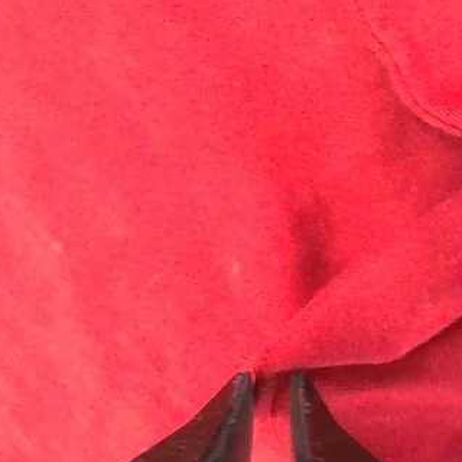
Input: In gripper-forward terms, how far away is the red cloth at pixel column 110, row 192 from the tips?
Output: 2.3 in
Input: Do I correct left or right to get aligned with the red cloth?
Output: left
